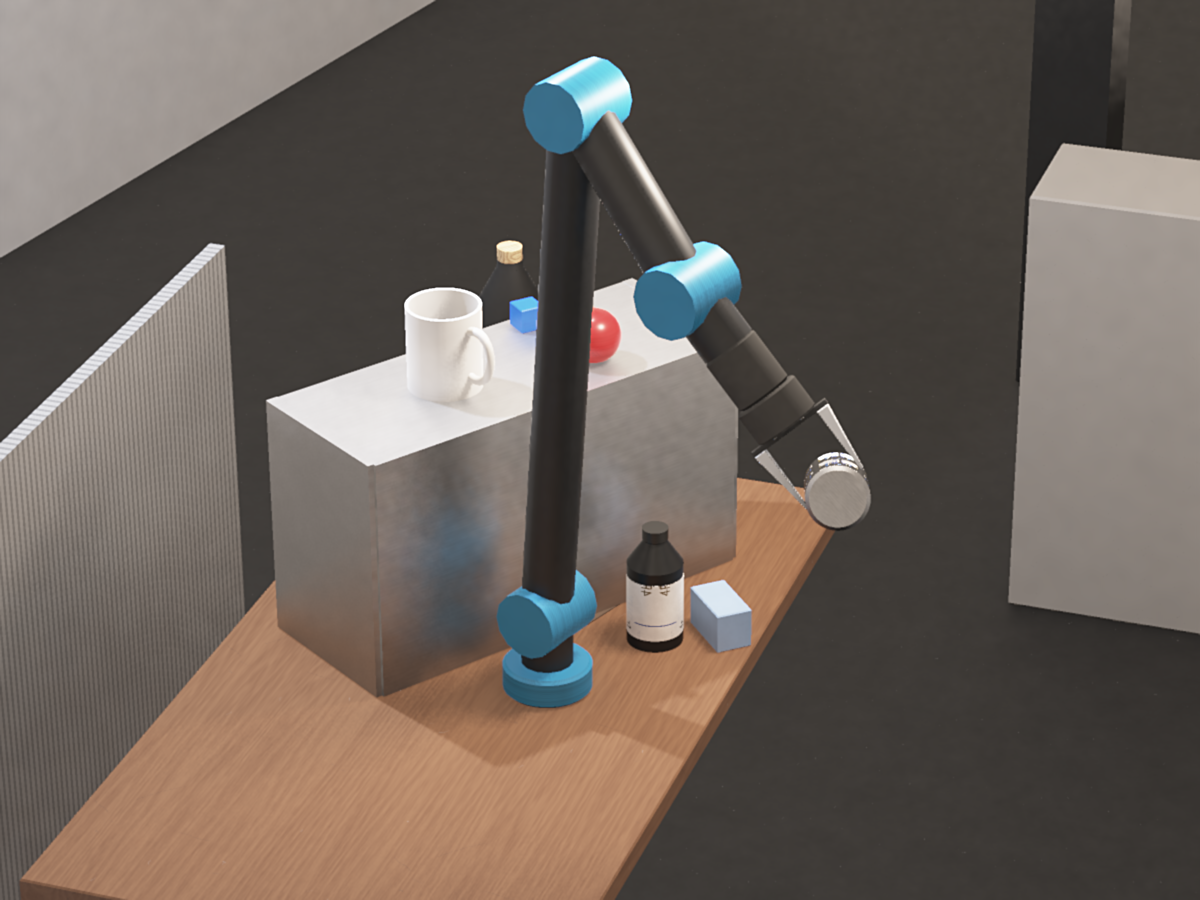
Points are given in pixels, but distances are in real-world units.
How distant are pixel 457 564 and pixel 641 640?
0.786ft

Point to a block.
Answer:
(720, 616)

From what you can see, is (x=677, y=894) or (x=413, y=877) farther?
(x=677, y=894)

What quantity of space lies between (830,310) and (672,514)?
293.7 centimetres

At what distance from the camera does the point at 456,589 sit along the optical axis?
4187 millimetres

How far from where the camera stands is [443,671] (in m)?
4.221

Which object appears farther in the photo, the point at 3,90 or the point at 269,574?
the point at 3,90

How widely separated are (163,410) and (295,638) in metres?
0.479

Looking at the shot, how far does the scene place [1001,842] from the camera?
5.616 metres

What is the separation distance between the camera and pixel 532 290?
450.8 cm

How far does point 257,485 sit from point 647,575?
2.500 m

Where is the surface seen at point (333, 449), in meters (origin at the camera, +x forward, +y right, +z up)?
(4.092, -0.290, 0.001)

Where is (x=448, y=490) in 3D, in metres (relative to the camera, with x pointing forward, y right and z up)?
(4.124, -0.166, -0.044)

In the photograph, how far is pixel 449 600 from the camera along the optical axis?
4.186 metres

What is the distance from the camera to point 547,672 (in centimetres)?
415.6

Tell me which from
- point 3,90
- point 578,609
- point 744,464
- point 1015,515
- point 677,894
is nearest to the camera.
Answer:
point 578,609

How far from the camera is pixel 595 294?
4.423m

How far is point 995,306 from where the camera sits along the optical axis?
7.265m
